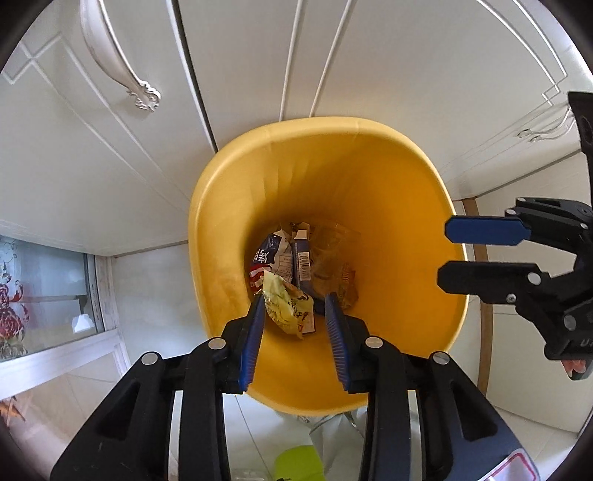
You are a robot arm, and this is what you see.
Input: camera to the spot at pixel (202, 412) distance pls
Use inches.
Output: 1.8 inches
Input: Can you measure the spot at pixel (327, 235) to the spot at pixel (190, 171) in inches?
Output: 8.6 inches
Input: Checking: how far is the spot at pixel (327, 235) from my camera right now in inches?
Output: 13.7 inches
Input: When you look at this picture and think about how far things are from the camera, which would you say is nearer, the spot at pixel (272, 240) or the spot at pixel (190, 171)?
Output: the spot at pixel (190, 171)
